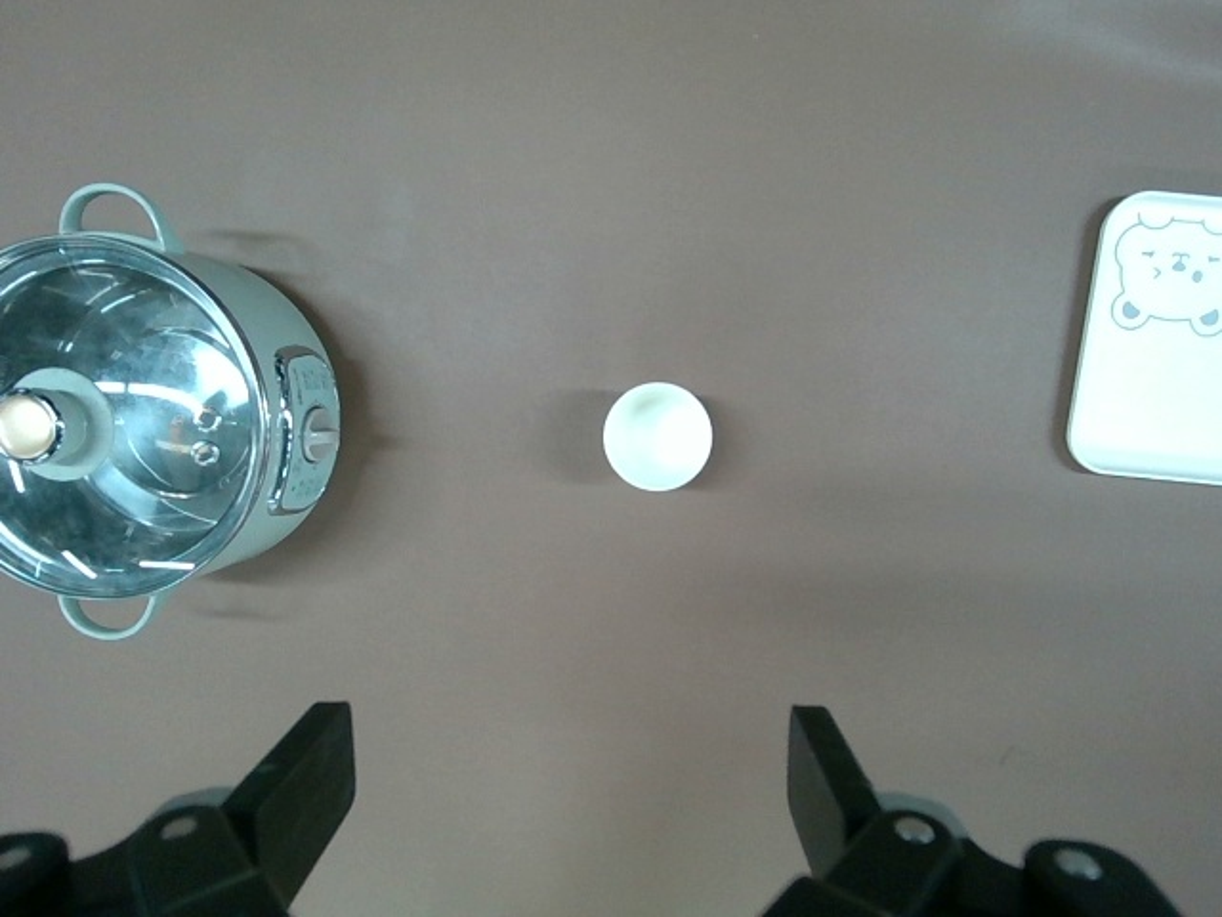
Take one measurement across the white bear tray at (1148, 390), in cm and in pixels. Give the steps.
Physical size ≈ 22.3 cm
Edge pixels: (1144, 191), (1144, 476)
Size in the image = 476 − 191 = 285 px
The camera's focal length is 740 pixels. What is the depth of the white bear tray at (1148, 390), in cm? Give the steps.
Depth = focal length × physical size ÷ size in the image = 740 × 22.3 ÷ 285 = 57.9 cm
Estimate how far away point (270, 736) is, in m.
0.652
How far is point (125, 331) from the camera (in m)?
0.510
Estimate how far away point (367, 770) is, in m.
0.652
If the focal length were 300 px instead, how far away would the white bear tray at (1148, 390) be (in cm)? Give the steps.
Depth = focal length × physical size ÷ size in the image = 300 × 22.3 ÷ 285 = 23.5 cm
